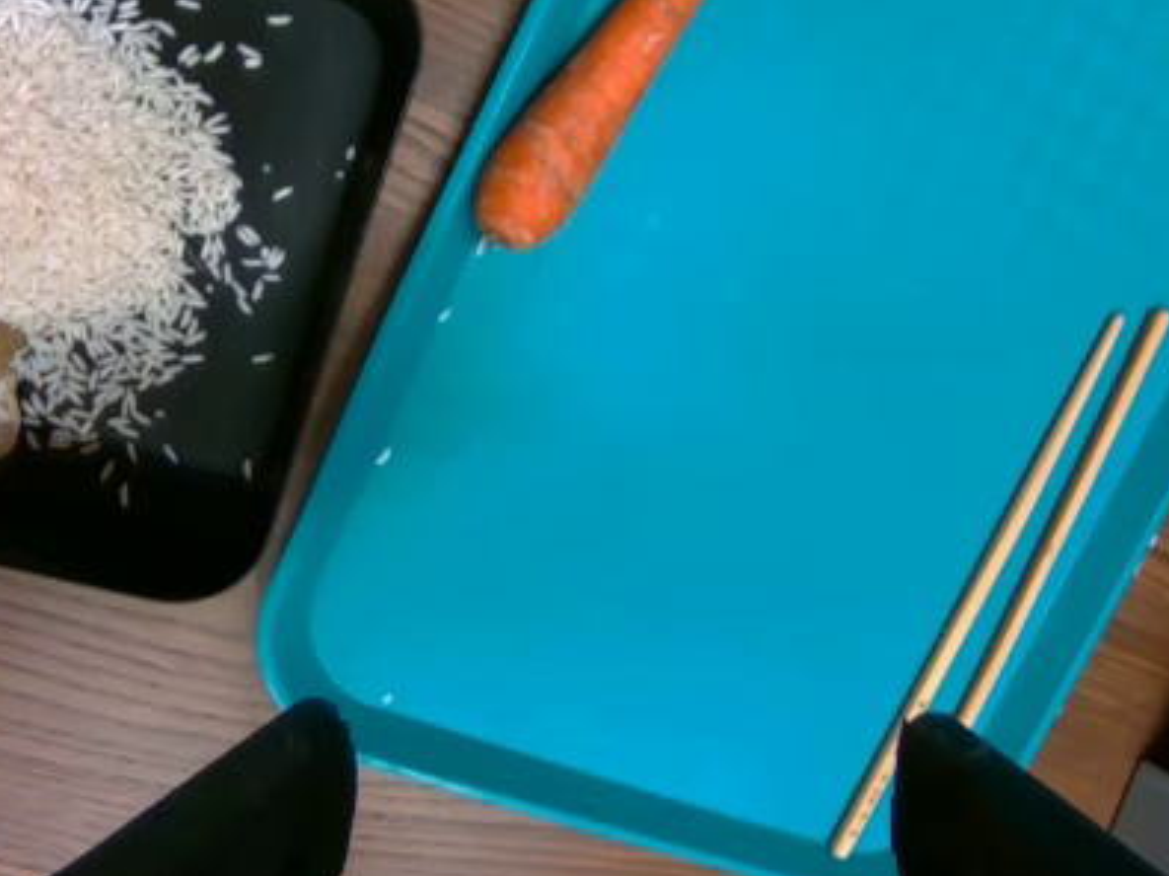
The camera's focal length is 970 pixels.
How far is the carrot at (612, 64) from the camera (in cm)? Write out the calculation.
Real size: about 2.3 cm
Opposite edges: (584, 45), (648, 88)
Apparent size = sqrt((648 - 584)^2 + (88 - 45)^2) = 77 px
Distance from the camera = focal length * real size / apparent size = 970 * 2.3 / 77 = 29.0 cm
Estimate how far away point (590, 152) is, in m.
0.285
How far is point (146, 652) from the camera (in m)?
0.308
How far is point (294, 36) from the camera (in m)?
0.278
